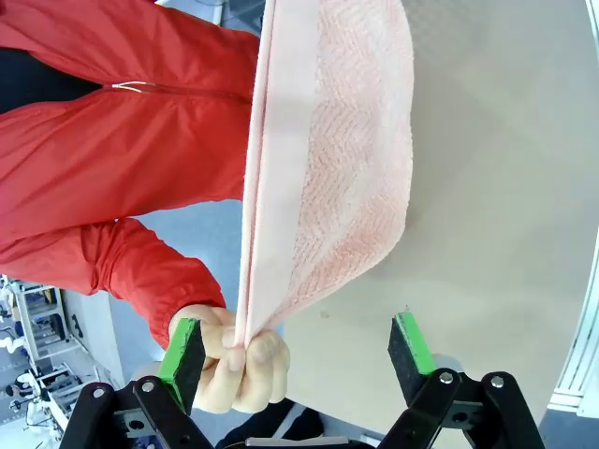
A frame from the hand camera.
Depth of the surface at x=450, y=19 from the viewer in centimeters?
47.8 centimeters
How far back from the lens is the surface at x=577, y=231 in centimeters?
41.8 centimeters
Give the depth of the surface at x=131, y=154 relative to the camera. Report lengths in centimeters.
45.4 centimeters
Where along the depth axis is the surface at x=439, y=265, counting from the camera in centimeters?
55.8 centimeters
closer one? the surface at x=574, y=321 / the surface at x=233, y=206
the surface at x=574, y=321
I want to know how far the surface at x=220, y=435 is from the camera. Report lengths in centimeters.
244.3 centimeters
